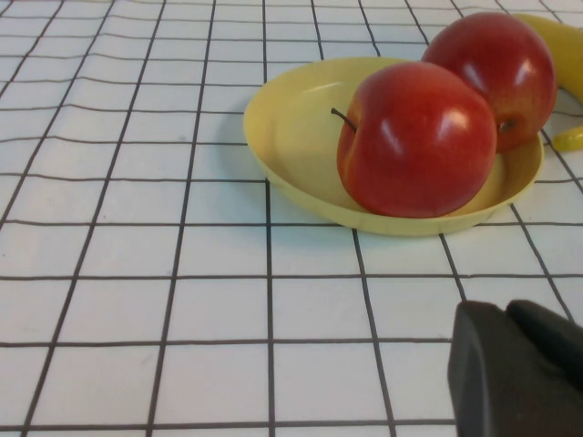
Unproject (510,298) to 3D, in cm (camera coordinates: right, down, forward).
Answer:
(10.8, 3.5, 27.0)

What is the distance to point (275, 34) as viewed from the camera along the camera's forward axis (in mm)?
487

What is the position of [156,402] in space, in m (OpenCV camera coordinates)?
(-0.053, 0.072, 0.224)

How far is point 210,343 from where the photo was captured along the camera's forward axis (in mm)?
246

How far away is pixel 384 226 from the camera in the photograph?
0.944 feet

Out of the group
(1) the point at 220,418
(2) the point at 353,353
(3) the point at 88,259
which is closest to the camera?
(1) the point at 220,418

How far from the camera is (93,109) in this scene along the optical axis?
15.25 inches

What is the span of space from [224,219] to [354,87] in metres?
0.166

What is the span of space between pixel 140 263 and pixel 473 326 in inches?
8.33

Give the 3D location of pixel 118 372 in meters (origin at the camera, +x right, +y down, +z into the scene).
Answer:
(-0.072, 0.062, 0.234)

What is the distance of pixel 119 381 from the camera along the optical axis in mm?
231

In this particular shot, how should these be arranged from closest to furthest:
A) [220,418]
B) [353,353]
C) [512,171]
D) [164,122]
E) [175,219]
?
1. [220,418]
2. [353,353]
3. [175,219]
4. [512,171]
5. [164,122]

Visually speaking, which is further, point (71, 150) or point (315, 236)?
point (71, 150)

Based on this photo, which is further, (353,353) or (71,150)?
(71,150)

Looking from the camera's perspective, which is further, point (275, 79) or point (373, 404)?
point (275, 79)

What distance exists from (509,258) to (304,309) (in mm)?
115

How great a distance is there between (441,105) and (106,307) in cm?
18.3

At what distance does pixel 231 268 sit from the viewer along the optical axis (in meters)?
0.280

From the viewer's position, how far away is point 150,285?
10.64 inches

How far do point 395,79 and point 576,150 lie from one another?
0.167 m

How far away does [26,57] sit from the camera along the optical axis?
1.450 feet

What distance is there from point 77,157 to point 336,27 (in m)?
0.271

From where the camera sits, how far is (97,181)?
32.8 cm
